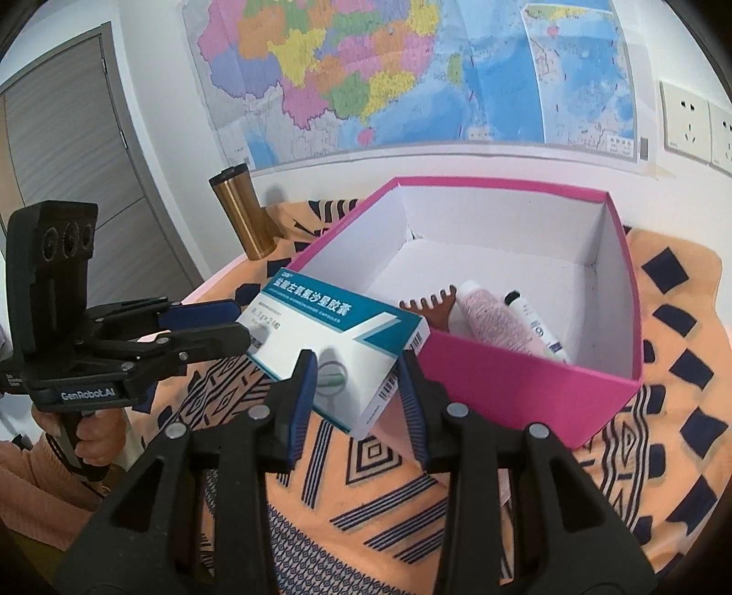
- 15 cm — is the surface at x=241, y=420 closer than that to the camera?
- Yes
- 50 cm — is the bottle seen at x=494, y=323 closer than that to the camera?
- Yes
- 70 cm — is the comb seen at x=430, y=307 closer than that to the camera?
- Yes
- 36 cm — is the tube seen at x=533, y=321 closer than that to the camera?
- Yes
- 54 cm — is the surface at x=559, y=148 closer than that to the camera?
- Yes
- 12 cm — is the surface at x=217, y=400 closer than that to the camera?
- No
